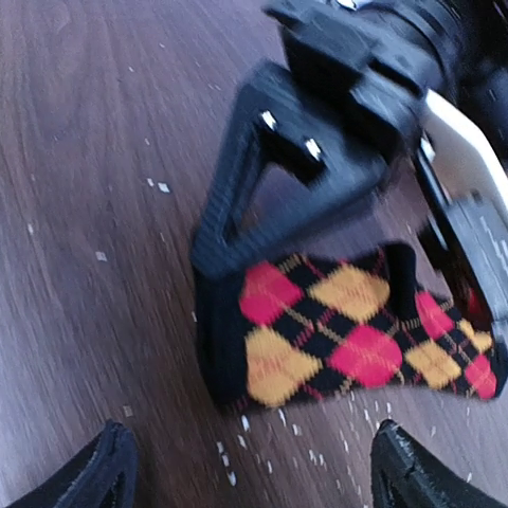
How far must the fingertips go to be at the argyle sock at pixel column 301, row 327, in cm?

8.4 centimeters.

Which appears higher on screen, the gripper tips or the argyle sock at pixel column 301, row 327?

The argyle sock at pixel column 301, row 327.

